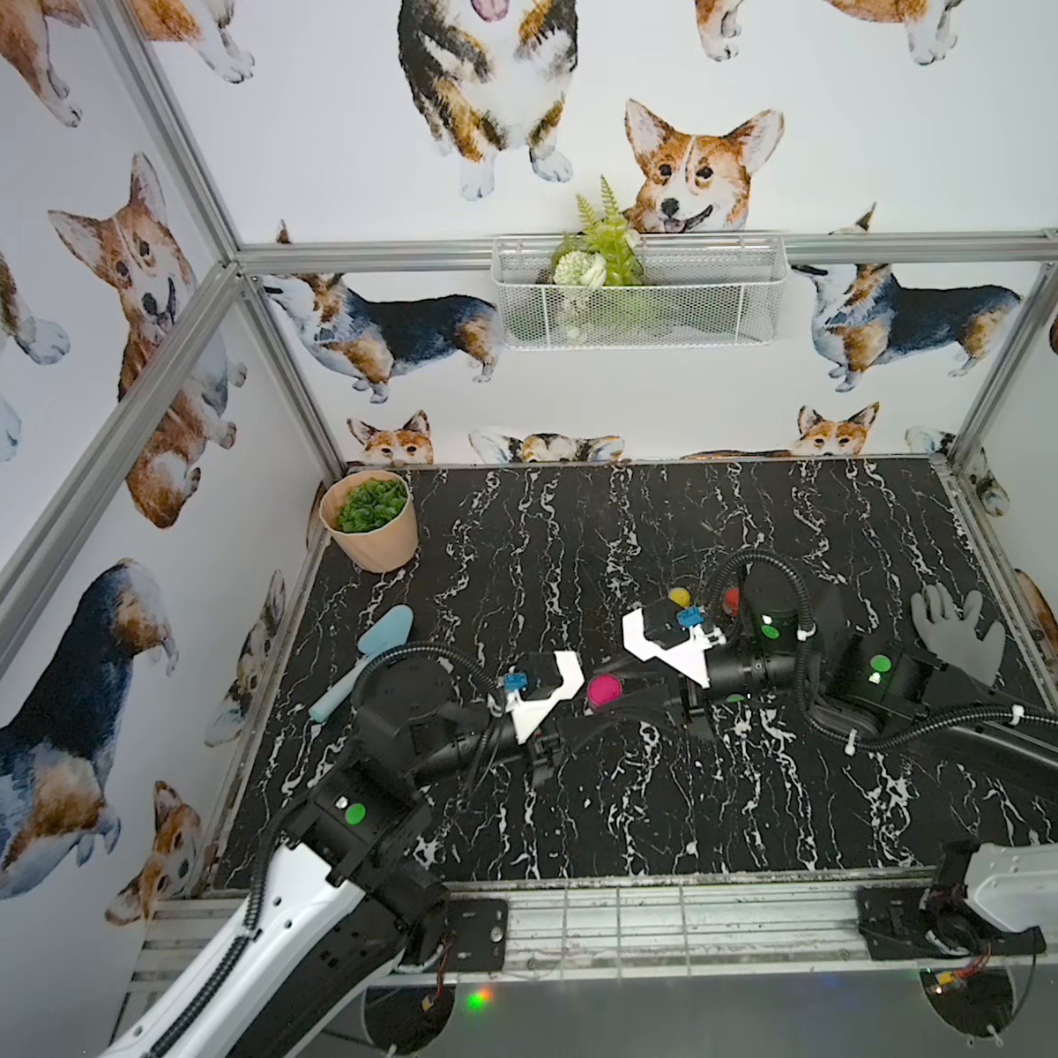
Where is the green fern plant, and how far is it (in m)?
(602, 253), 0.839 m
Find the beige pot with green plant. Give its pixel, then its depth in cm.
(367, 513), 101.7 cm
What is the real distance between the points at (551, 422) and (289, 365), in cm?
44.4
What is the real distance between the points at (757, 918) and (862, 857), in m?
0.151
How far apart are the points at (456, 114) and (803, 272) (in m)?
0.538
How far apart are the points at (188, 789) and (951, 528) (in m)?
1.194
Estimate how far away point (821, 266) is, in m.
1.001
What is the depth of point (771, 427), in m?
1.239
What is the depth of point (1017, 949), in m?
0.737
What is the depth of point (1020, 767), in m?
0.469
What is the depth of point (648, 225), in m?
0.949
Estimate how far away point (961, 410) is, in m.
1.201
